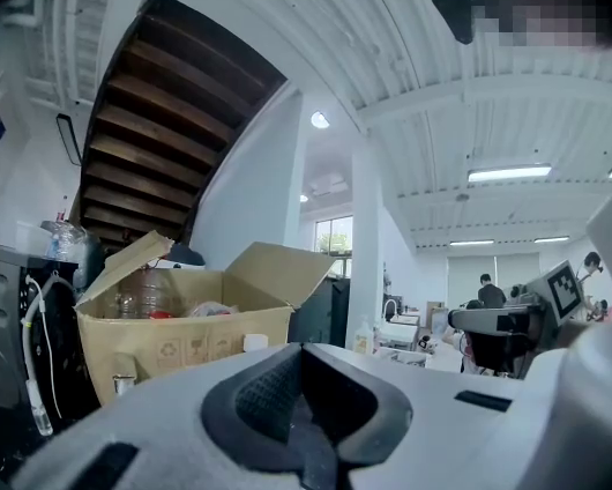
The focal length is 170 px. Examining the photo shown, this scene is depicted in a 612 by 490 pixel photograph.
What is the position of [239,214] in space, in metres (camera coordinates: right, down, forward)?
(-0.500, -0.237, 1.262)

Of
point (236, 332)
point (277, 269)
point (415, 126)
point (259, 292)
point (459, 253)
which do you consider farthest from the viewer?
point (459, 253)

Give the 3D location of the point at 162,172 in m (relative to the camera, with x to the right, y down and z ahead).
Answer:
(-1.329, -0.704, 1.287)

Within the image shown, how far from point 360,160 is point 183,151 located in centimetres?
172.8

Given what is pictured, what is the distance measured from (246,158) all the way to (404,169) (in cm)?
216.9

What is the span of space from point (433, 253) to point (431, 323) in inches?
85.92

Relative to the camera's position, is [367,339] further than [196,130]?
No

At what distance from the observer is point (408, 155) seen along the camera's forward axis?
6.624 ft

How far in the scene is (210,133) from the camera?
49.79 inches

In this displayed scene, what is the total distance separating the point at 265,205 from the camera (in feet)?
3.506

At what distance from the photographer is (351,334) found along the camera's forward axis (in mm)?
1361

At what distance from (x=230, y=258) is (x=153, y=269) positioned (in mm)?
665

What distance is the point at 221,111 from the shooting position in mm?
1201

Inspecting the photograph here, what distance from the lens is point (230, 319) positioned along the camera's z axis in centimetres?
35.8

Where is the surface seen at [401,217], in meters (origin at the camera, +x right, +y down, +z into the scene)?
(2.062, -0.608, 3.538)

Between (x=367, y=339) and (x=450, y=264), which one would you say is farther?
(x=450, y=264)

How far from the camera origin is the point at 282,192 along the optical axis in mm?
989

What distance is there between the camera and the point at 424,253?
5.154 m

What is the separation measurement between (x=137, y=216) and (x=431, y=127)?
344.7 centimetres

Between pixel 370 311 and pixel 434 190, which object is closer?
pixel 370 311

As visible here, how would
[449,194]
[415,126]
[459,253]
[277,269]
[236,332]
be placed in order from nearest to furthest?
[236,332] < [277,269] < [415,126] < [449,194] < [459,253]

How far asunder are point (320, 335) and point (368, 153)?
5.925 ft

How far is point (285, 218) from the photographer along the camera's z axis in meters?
0.907
